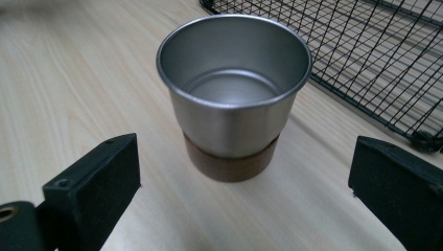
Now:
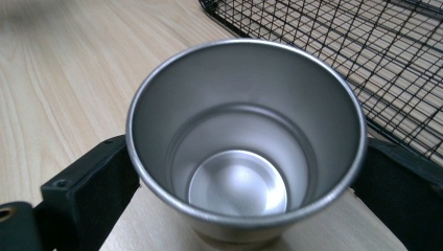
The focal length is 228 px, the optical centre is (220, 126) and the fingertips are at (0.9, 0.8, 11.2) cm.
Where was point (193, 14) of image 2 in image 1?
[192, 8]
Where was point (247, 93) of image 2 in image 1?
[237, 59]
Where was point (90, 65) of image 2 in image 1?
[103, 48]
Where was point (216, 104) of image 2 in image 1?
[214, 67]
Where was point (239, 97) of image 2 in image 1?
[231, 62]
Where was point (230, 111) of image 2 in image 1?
[224, 74]
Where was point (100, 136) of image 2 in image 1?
[117, 103]
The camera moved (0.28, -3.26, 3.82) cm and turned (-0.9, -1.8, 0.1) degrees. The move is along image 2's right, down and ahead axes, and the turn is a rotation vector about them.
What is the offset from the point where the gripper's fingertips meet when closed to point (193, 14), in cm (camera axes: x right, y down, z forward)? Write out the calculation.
Match in image 1: (192, 8)
Lens distortion: small
Without the rotation = (192, 8) rotated by (0.9, 1.8, -0.1) degrees = (199, 4)
Disparity in y = 4 - 14 = -10 px
Pixels from centre = 4 - 126 = -122 px
Depth = (focal length × move down - pixels from centre × move ahead) / disparity = (228 × (-3.26) - (-122) × 3.82) / (-10) = (-743.28 - (-466.04)) / (-10) = -277.24 / (-10) = 27.7 cm
Right of the camera = (x - centre x) × depth / focal length = (193 - 220) × 27.7 / 228 = -3.3 cm
Down from the camera = (y - centre y) × depth / focal length = (14 - 126) × 27.7 / 228 = -13.6 cm
From the fingertips = (right, down, depth) - fingertips = (-3.3, -13.6, 27.7) - (0.9, 0.8, 11.2) = (-4.2, -14.4, 16.5) cm
Is that point where the fingertips would close? no
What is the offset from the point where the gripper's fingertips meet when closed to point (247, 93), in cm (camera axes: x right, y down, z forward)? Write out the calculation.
Match in image 1: (237, 59)
Lens distortion: small
Without the rotation = (237, 59) rotated by (0.9, 1.8, -0.1) degrees = (244, 55)
Disparity in y = 55 - 93 = -38 px
Pixels from centre = 55 - 126 = -71 px
Depth = (focal length × move down - pixels from centre × move ahead) / disparity = (228 × (-3.26) - (-71) × 3.82) / (-38) = (-743.28 - (-271.22)) / (-38) = -472.06 / (-38) = 12.4 cm
Right of the camera = (x - centre x) × depth / focal length = (247 - 220) × 12.4 / 228 = 1.5 cm
Down from the camera = (y - centre y) × depth / focal length = (93 - 126) × 12.4 / 228 = -1.8 cm
From the fingertips = (right, down, depth) - fingertips = (1.5, -1.8, 12.4) - (0.9, 0.8, 11.2) = (0.6, -2.6, 1.2) cm
Is that point where the fingertips would close? no
